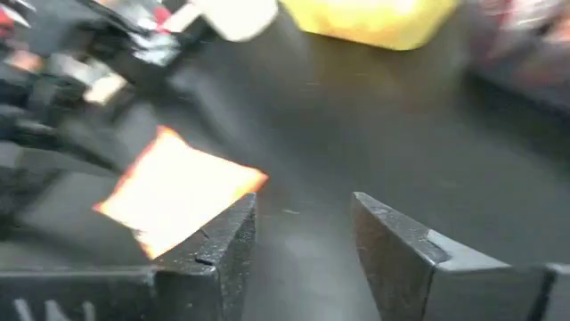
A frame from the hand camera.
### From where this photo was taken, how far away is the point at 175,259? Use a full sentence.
The distance between the lens and the point at 175,259 is 6.1 centimetres.

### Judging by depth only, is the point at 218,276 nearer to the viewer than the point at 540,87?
Yes

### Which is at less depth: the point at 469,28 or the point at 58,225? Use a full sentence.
In the depth comparison of the point at 469,28 and the point at 58,225, the closer one is the point at 469,28.

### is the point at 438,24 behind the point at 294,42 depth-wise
No

